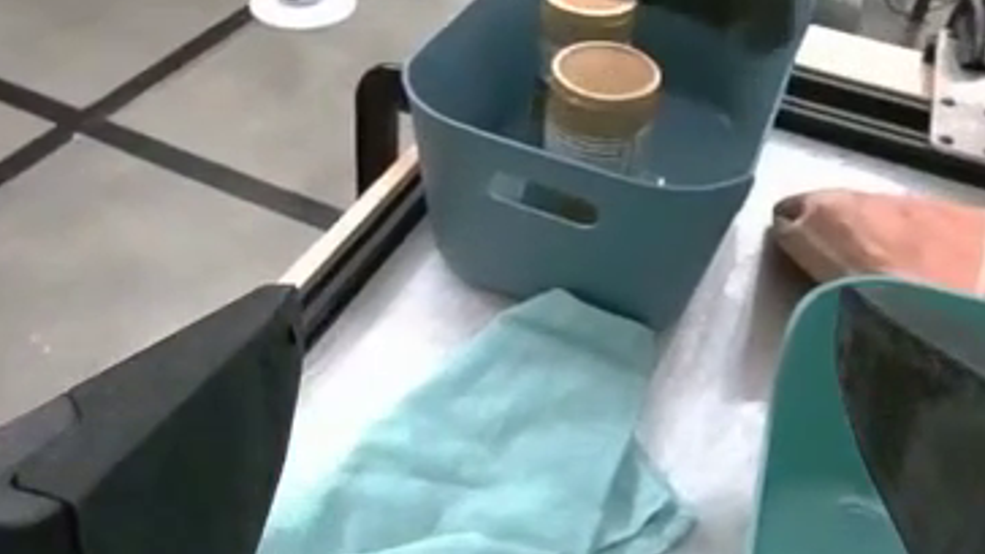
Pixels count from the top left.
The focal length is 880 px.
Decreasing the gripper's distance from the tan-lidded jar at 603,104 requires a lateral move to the right.
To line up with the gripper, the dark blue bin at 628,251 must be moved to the left in this image.
